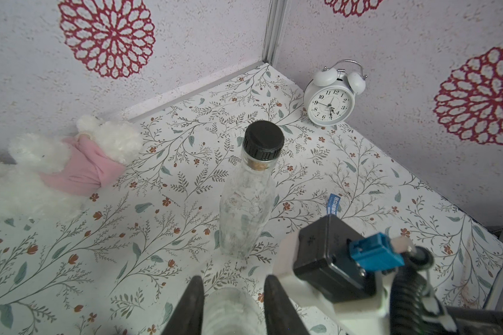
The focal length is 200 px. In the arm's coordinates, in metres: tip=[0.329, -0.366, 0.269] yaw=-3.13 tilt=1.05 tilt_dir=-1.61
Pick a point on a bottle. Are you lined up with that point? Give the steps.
Bottle: pixel (247, 196)
Where the gripper would land if lowered vertically: (225, 302)
Offset right in the picture ≈ 0.015 m
Offset up in the picture ≈ 0.076 m
Picture right, in the arm's axes = (cos(yaw), sin(yaw)) = (cos(-3.13), sin(-3.13)) = (-1.000, -0.012)
Picture up, in the arm's axes = (-sin(yaw), cos(yaw)) = (0.012, -1.000)
Move = offset right × picture right + offset up × picture up = 0.015 × (-1.000, -0.012) + 0.076 × (0.012, -1.000) = (-0.014, -0.076) m
Target = tip + move = (0.329, -0.366) + (-0.014, -0.076) = (0.315, -0.442) m
Distance to move = √((-0.014)² + (-0.076)²) = 0.077 m
Lined up (within 0.02 m)? 0.077 ≥ 0.02, so no
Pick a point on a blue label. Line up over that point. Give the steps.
Blue label: pixel (334, 199)
Where the gripper would land if lowered vertically: (225, 302)
Offset right in the picture ≈ 0.223 m
Offset up in the picture ≈ 0.170 m
Picture right, in the arm's axes = (cos(yaw), sin(yaw)) = (cos(-3.13), sin(-3.13)) = (-1.000, -0.012)
Picture up, in the arm's axes = (-sin(yaw), cos(yaw)) = (0.012, -1.000)
Move = offset right × picture right + offset up × picture up = 0.223 × (-1.000, -0.012) + 0.170 × (0.012, -1.000) = (-0.221, -0.173) m
Target = tip + move = (0.329, -0.366) + (-0.221, -0.173) = (0.108, -0.539) m
Distance to move = √((-0.221)² + (-0.173)²) = 0.281 m
Lined up before moving (within 0.02 m)? 0.281 ≥ 0.02, so no
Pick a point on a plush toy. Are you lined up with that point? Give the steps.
Plush toy: pixel (44, 188)
Where the gripper would land if lowered vertically: (225, 302)
Offset right in the picture ≈ -0.277 m
Offset up in the picture ≈ 0.137 m
Picture right, in the arm's axes = (cos(yaw), sin(yaw)) = (cos(-3.13), sin(-3.13)) = (-1.000, -0.012)
Picture up, in the arm's axes = (-sin(yaw), cos(yaw)) = (0.012, -1.000)
Move = offset right × picture right + offset up × picture up = -0.277 × (-1.000, -0.012) + 0.137 × (0.012, -1.000) = (0.279, -0.134) m
Target = tip + move = (0.329, -0.366) + (0.279, -0.134) = (0.608, -0.500) m
Distance to move = √(0.279² + (-0.134)²) = 0.310 m
Lined up (within 0.02 m)? 0.310 ≥ 0.02, so no
